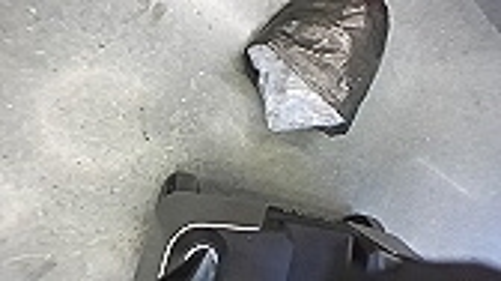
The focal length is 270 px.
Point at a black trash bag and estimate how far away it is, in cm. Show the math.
Pixel: (314, 52)
Opposite edges: (251, 67), (377, 67)
Size in pixels = 377 - 251 = 126 px
True size ≈ 29.6 cm
Distance from the camera = focal length * true size / size in pixels = 270 * 29.6 / 126 = 63.4 cm
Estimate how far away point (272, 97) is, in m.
0.659
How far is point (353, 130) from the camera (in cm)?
87.4
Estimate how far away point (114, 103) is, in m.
0.626
